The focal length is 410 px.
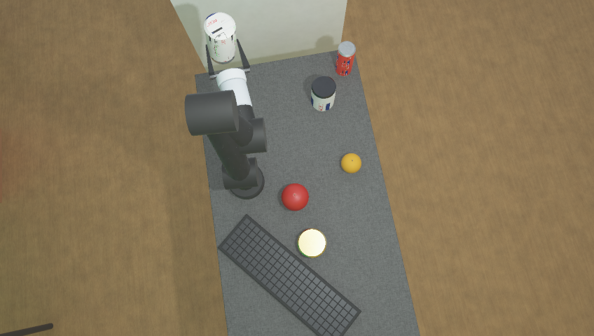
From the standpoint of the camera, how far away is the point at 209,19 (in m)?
0.99

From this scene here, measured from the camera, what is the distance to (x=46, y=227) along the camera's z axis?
6.648 ft

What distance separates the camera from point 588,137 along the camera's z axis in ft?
6.79

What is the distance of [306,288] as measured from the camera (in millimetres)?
1183

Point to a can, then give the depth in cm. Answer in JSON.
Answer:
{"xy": [312, 243], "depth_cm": 119.2}

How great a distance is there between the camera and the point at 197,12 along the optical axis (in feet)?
4.32

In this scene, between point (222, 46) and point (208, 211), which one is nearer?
point (222, 46)

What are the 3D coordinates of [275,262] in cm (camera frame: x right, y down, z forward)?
(-6.2, 27.4, 120.3)

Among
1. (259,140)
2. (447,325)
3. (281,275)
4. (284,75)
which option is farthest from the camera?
(447,325)

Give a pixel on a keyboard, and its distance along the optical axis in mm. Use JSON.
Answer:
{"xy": [289, 279], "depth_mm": 1190}

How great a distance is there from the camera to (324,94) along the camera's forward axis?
3.998ft

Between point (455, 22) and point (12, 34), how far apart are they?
2432 millimetres

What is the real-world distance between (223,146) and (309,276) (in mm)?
495

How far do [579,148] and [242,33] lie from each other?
1748mm

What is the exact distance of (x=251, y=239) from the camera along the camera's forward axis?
1.22 metres

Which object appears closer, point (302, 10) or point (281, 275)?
point (281, 275)

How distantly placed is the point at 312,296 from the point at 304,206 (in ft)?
0.84

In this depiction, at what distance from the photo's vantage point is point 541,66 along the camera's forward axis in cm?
216.6

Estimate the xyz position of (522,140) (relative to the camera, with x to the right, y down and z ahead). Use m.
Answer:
(1.130, -0.139, 2.075)
